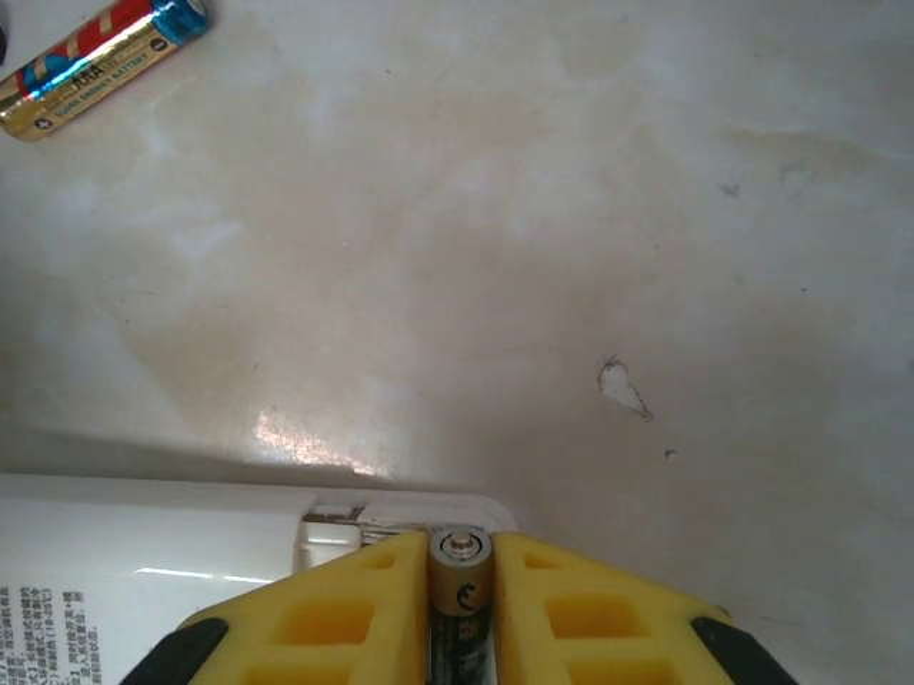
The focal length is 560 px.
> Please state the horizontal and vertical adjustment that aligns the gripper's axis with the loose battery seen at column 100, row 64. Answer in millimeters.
It's 62 mm to the left and 75 mm up in the gripper's frame.
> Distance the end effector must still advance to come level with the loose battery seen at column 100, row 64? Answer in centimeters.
Around 3.9 cm forward.
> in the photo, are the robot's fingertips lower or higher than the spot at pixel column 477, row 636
The robot's fingertips are higher in the photo.
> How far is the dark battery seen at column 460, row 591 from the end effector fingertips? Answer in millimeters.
That's about 11 mm.
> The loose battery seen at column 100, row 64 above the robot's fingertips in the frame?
Yes.
